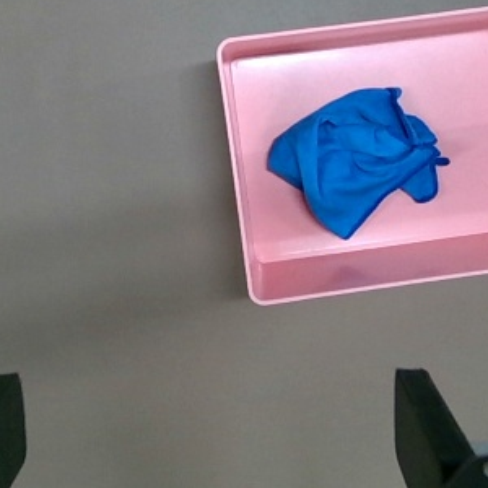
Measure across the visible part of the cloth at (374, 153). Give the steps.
True span ≈ 14.4 cm
Edge pixels: (303, 192), (427, 126)
Span in the image = √((427 - 303)² + (192 - 126)²) = 140 px
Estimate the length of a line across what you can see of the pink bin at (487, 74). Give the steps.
True span ≈ 25.5 cm
Edge pixels: (395, 21), (428, 280)
Span in the image = √((428 - 395)² + (280 - 21)²) = 261 px
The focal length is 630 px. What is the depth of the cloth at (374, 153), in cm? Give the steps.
Distance from the camera = focal length × true span / span in the image = 630 × 14.4 / 140 = 64.8 cm
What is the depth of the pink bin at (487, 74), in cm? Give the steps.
Distance from the camera = focal length × true span / span in the image = 630 × 25.5 / 261 = 61.6 cm
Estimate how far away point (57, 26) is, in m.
0.642
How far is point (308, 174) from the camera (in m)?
0.635
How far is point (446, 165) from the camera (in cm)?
66.0
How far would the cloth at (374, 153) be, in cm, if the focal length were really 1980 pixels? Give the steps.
Distance from the camera = focal length × true span / span in the image = 1980 × 14.4 / 140 = 203.7 cm
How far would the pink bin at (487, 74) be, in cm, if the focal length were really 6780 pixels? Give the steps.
Distance from the camera = focal length × true span / span in the image = 6780 × 25.5 / 261 = 662.4 cm
